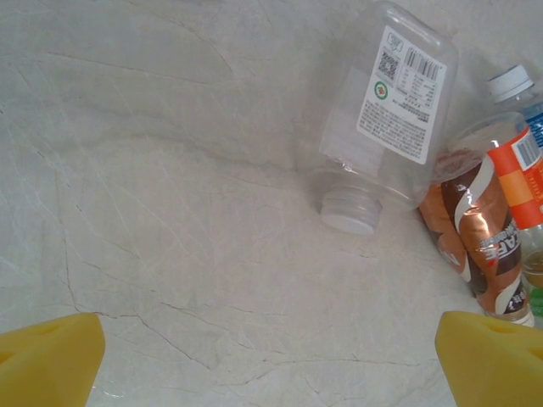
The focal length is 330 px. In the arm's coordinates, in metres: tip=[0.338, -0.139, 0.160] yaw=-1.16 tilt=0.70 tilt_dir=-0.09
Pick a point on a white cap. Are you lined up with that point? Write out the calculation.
White cap: pixel (506, 85)
Where the gripper would land if lowered straight down: (189, 287)
Gap right in the picture: about 0.259 m
Gap up in the picture: about 0.165 m
Picture right, in the arm's axes = (cos(yaw), sin(yaw)) = (cos(-1.16), sin(-1.16)) = (0.399, -0.917)
Picture up, in the arm's axes = (-sin(yaw), cos(yaw)) = (0.917, 0.399)
Move = gap right * picture right + gap up * picture up = 0.259 * (0.399, -0.917) + 0.165 * (0.917, 0.399) = (0.255, -0.172) m
Goal = tip + move = (0.338, -0.139) + (0.255, -0.172) = (0.593, -0.311) m
Length of the move = sqrt(0.255^2 + (-0.172)^2) = 0.308 m
Lined up (within 0.02 m)? 0.308 >= 0.02, so no
